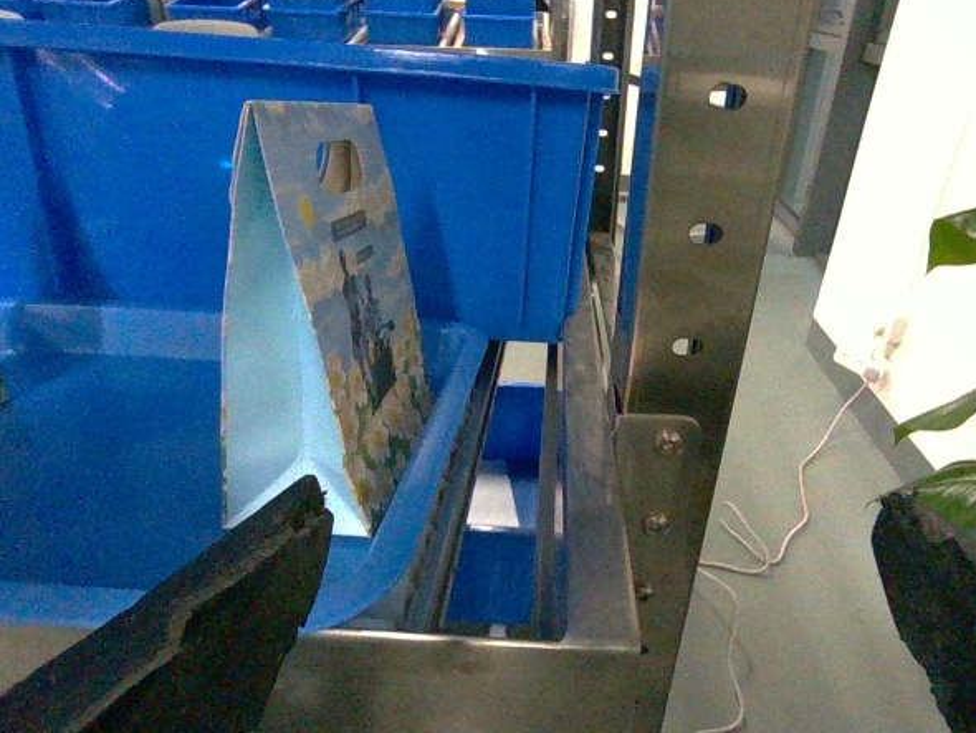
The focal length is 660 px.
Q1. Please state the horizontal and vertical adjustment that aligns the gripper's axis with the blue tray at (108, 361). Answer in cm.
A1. You'd move 27.8 centimetres left and 13.9 centimetres down.

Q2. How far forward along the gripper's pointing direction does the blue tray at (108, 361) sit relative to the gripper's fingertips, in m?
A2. 0.265 metres or so.

